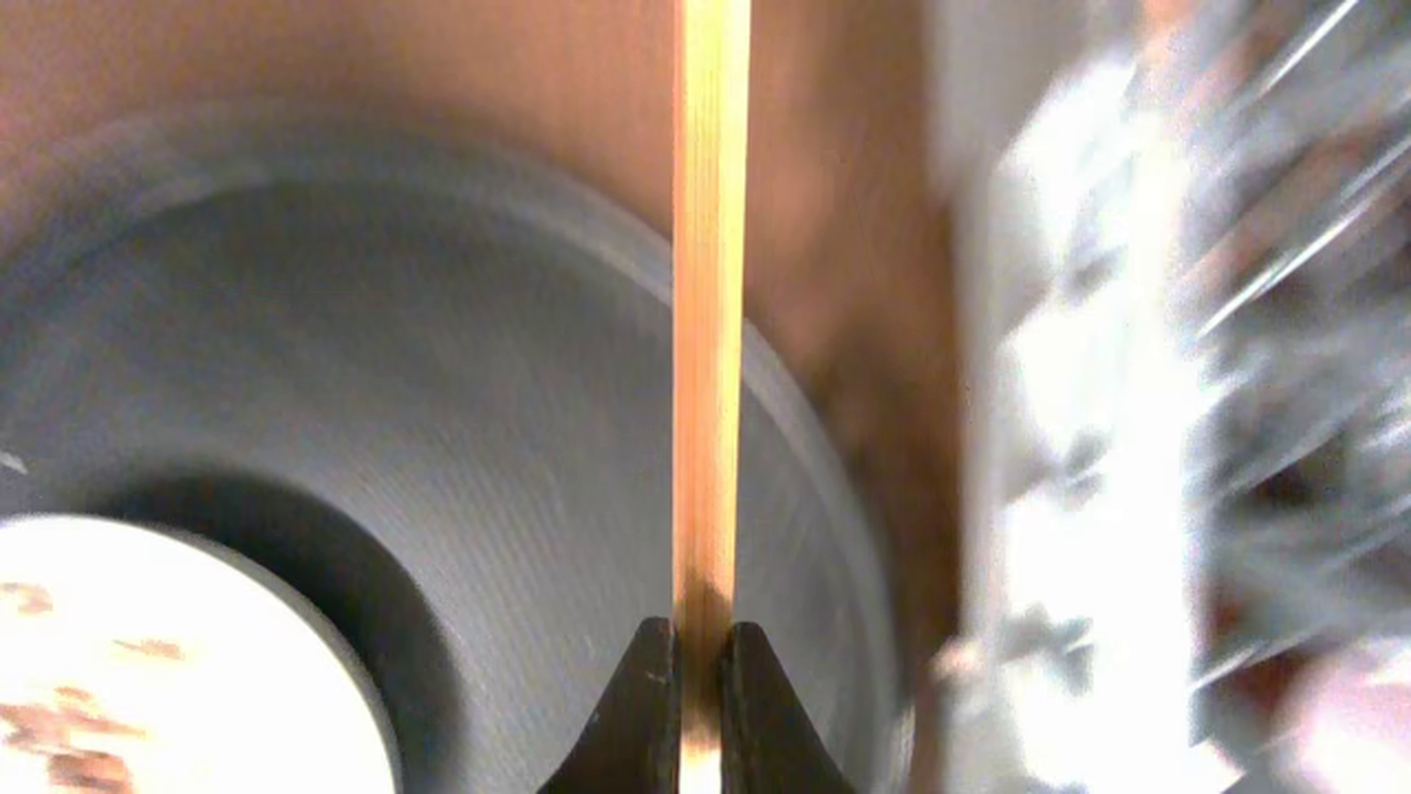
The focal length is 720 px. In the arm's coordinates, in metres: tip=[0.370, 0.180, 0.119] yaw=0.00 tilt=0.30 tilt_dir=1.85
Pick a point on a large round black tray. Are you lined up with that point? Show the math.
Large round black tray: at (442, 442)
Going straight down, the gripper lands at: (734, 455)
Offset right in the picture ≈ -0.090 m
Offset up in the picture ≈ 0.002 m
Picture right, in the arm's axes = (cos(yaw), sin(yaw)) = (cos(0.00), sin(0.00)) = (1.000, 0.000)
Picture up, in the arm's axes = (-sin(yaw), cos(yaw)) = (0.000, 1.000)
Move = offset right × picture right + offset up × picture up = -0.090 × (1.000, 0.000) + 0.002 × (0.000, 1.000) = (-0.090, 0.002) m
New position = tip + move = (0.370, 0.180) + (-0.090, 0.002) = (0.280, 0.182) m
Distance to move = √((-0.090)² + 0.002²) = 0.090 m
Lined up (within 0.02 m)? 0.090 ≥ 0.02, so no
